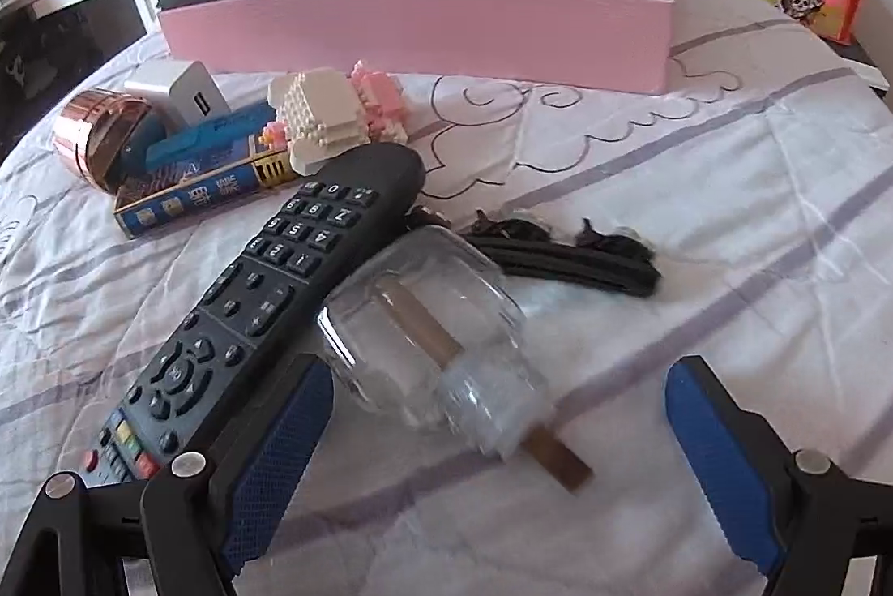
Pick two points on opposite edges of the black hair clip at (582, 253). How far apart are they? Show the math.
Physical span ~ 5.5 cm
Opposite edges: (464, 233), (656, 266)
Span in pixels = sqrt((656 - 464)**2 + (266 - 233)**2) = 195 px
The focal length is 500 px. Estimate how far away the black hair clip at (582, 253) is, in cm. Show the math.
Distance from the camera = focal length * physical span / span in pixels = 500 * 5.5 / 195 = 14.1 cm
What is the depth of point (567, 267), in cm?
13.4
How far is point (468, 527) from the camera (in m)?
0.095
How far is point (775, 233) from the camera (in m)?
0.147
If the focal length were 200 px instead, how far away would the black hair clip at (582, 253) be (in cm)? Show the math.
Distance from the camera = focal length * physical span / span in pixels = 200 * 5.5 / 195 = 5.6 cm
